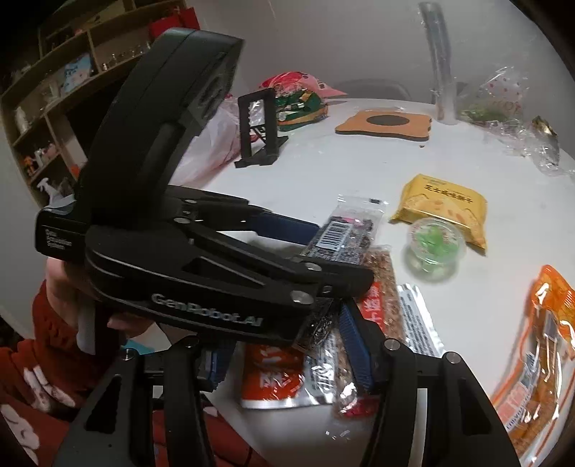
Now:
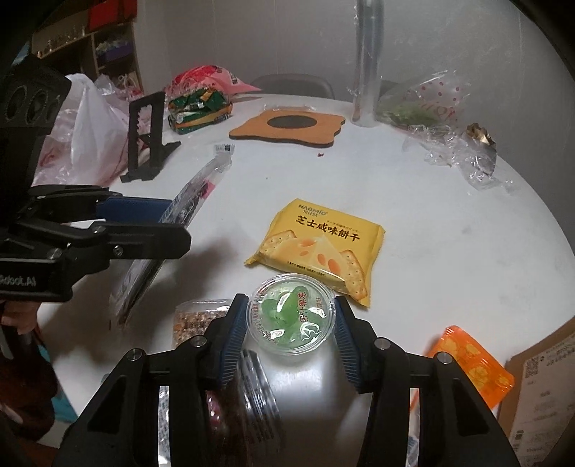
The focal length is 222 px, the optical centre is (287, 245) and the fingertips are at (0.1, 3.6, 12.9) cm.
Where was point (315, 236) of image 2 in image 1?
[442, 199]
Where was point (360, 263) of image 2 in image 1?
[477, 217]
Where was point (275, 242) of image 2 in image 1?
[414, 201]
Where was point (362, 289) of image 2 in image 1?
[481, 236]
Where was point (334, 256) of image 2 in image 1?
[459, 212]
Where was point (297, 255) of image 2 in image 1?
[433, 210]
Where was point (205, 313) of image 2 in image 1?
[376, 252]
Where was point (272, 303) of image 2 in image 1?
[423, 233]
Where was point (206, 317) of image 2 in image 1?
[376, 254]
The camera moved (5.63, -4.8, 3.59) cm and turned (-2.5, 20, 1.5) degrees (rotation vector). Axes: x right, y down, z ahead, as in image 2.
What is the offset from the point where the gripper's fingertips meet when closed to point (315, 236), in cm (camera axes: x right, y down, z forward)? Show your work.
In image 1: (442, 199)
Lens distortion: too large to triangulate
Depth by eye ~ 16.7 cm
Right of the camera = (x - centre x) * depth / focal length = (315 - 287) * 16.7 / 222 = 2.1 cm
Down from the camera = (y - centre y) * depth / focal length = (236 - 245) * 16.7 / 222 = -0.7 cm
From the fingertips = (right, down, depth) - fingertips = (2.1, -0.7, 16.7) - (0.1, 3.6, 12.9) = (2.0, -4.3, 3.8) cm
If I closed now, would that point be between the fingertips? no
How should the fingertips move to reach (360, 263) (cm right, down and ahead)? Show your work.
In image 1: (477, 217)
Lens distortion: too large to triangulate
Depth by eye ~ 15.3 cm
Right of the camera ~ 5.3 cm
Down from the camera ~ 1.3 cm
From the fingertips = (right, down, depth) - fingertips = (5.3, 1.3, 15.3) - (0.1, 3.6, 12.9) = (5.2, -2.3, 2.4) cm
If I closed now, would that point be between the fingertips? no
